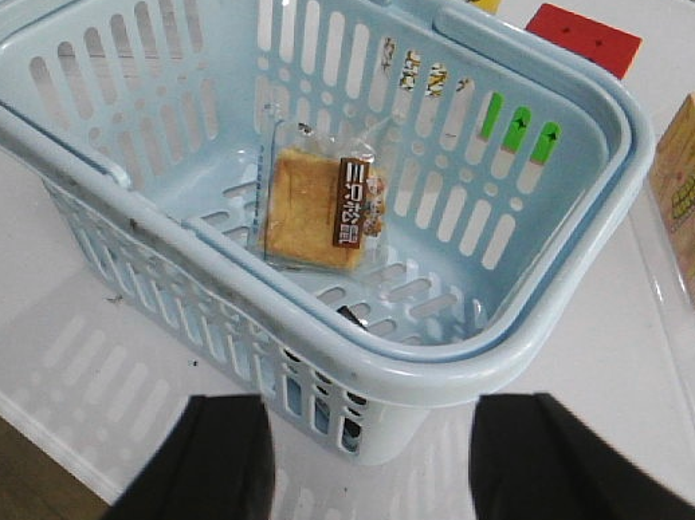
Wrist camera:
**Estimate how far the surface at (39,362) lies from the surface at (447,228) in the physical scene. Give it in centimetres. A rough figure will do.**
29 centimetres

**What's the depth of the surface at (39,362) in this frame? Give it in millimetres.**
424 millimetres

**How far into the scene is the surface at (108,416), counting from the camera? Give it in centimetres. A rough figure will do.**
41 centimetres

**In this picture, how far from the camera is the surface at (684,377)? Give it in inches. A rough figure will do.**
18 inches

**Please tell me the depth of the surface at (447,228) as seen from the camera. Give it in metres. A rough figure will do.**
0.48 metres

